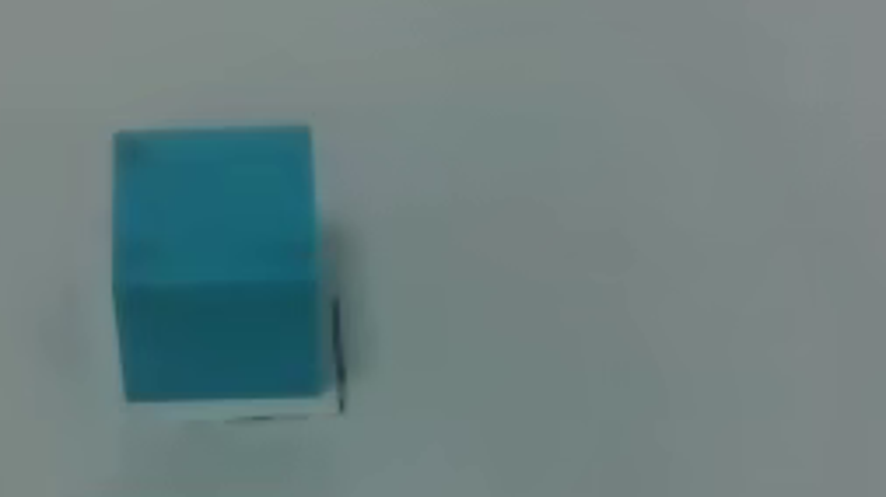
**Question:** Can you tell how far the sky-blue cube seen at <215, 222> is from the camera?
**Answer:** 0.416 m.

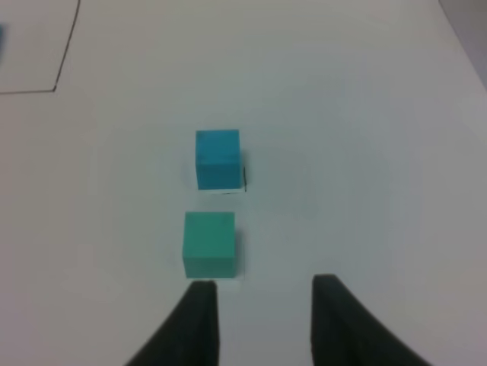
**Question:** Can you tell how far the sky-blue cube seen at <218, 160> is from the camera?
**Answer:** 0.408 m.

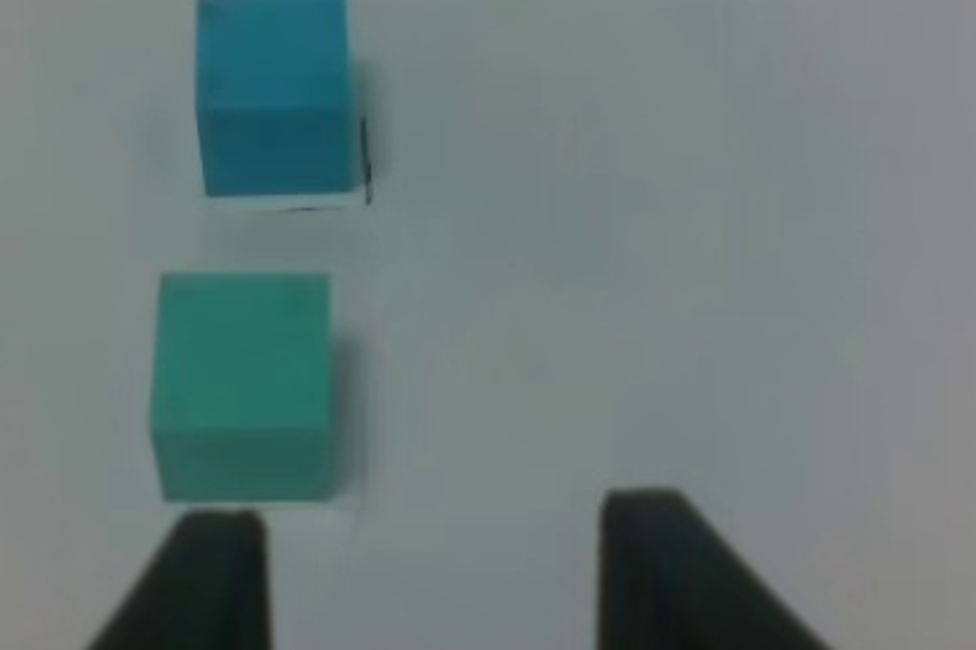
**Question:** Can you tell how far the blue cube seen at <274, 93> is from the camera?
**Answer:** 0.409 m.

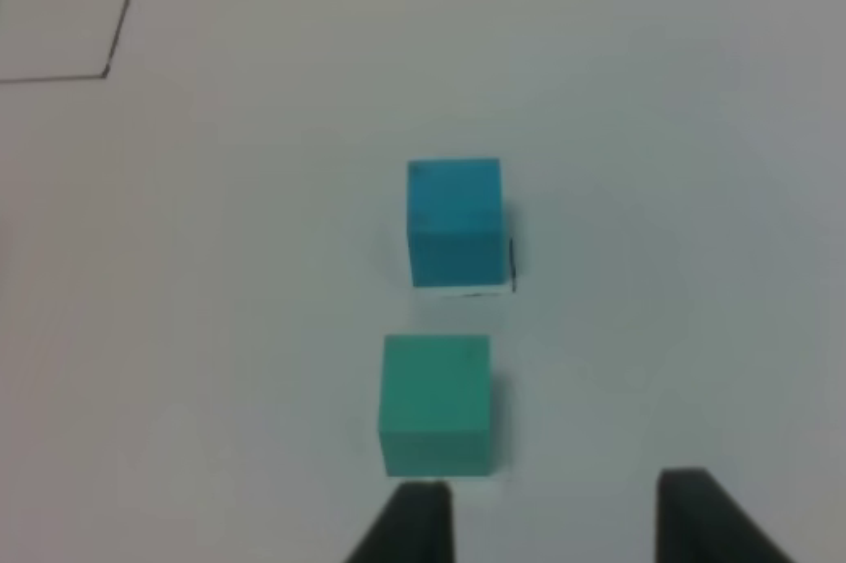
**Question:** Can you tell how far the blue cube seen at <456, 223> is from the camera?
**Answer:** 0.409 m.

